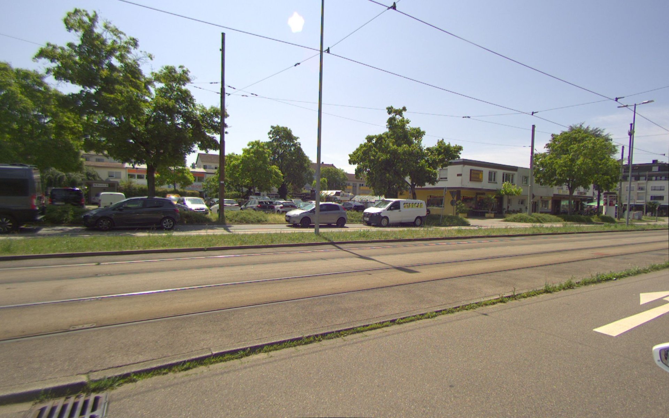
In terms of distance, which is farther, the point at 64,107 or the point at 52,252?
the point at 64,107

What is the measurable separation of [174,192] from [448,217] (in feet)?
97.2

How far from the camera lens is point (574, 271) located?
26.7 feet

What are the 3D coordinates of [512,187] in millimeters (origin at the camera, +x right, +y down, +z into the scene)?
(22311, -2913, 43710)

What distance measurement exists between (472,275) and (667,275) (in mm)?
5176

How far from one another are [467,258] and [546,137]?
44970 mm

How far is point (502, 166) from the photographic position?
47529 millimetres

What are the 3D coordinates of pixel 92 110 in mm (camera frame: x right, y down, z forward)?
(-12056, -4771, 16892)

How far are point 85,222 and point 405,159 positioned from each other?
20.1 m

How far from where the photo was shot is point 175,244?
945 centimetres

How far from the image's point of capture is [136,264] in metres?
7.34

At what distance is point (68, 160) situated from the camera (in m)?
34.3

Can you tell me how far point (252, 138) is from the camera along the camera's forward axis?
46679mm

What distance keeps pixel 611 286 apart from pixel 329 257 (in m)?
6.02

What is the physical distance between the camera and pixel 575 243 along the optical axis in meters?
14.2

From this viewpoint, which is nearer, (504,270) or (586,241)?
(504,270)

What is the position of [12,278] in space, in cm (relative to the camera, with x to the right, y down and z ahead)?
(-555, 111, 587)

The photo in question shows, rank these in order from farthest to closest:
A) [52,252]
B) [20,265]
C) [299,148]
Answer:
[299,148] → [52,252] → [20,265]

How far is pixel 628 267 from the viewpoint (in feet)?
29.4

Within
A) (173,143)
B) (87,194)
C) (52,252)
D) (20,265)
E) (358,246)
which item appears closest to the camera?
(20,265)

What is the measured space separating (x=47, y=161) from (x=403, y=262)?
38638 mm

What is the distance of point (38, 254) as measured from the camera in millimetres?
7841

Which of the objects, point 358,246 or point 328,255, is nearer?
point 328,255
